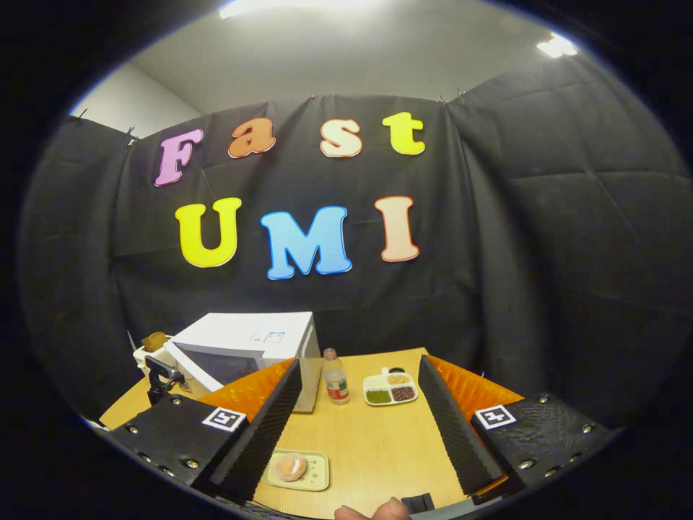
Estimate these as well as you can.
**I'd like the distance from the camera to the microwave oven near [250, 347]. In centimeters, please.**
about 47.1 cm

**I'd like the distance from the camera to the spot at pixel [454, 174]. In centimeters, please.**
about 89.3 cm

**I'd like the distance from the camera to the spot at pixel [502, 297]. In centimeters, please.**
about 66.2 cm

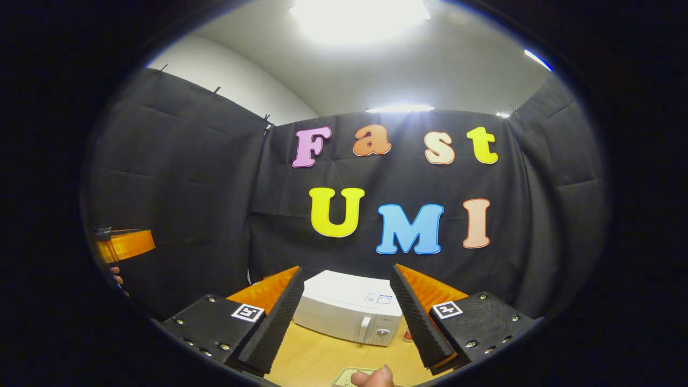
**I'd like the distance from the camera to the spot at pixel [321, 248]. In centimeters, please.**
about 91.0 cm

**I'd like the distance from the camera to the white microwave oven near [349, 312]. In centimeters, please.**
about 41.2 cm

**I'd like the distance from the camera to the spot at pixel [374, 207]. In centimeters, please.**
about 88.6 cm

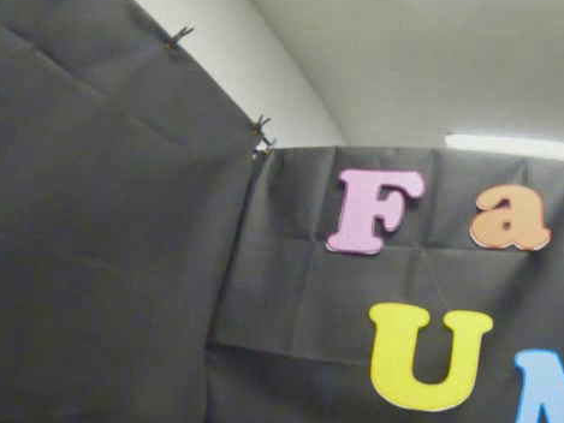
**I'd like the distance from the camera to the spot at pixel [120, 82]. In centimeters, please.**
about 105.9 cm

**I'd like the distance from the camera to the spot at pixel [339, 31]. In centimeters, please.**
about 268.3 cm

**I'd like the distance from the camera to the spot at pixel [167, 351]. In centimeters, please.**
about 102.7 cm

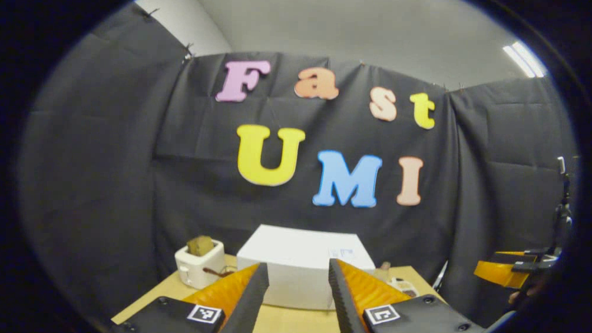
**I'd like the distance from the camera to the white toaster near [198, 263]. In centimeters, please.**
about 52.1 cm

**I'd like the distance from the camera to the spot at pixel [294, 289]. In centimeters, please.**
about 48.3 cm

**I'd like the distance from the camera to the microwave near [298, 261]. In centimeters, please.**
about 48.8 cm

